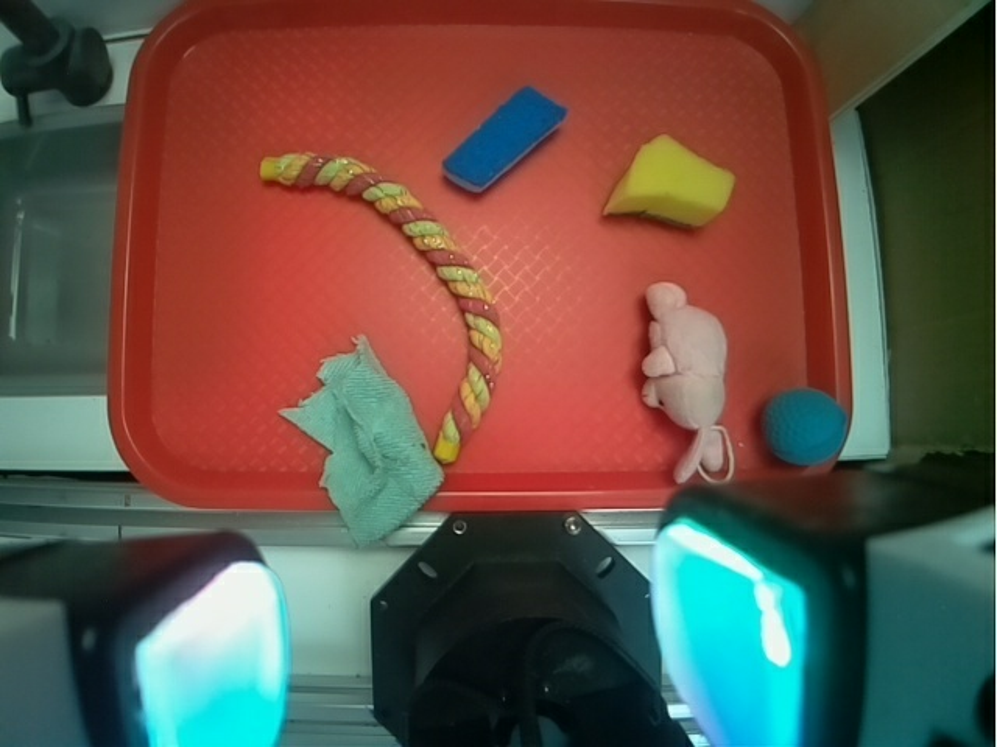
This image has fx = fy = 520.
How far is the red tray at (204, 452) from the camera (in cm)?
29.4
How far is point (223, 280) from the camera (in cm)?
28.4
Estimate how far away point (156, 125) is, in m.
0.285
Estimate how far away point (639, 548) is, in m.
0.280
